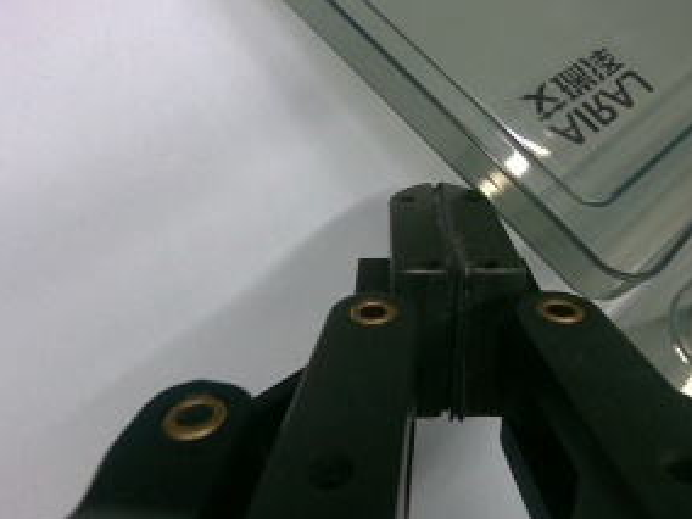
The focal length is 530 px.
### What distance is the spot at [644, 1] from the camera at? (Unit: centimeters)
Around 13.3 cm.

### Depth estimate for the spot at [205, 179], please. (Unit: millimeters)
Around 111 mm.

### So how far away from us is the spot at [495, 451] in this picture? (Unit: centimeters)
Around 9.5 cm.

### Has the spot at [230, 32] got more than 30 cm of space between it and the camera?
No.

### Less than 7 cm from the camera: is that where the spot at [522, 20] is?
No.

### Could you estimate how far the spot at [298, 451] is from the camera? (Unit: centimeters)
Around 5.5 cm.

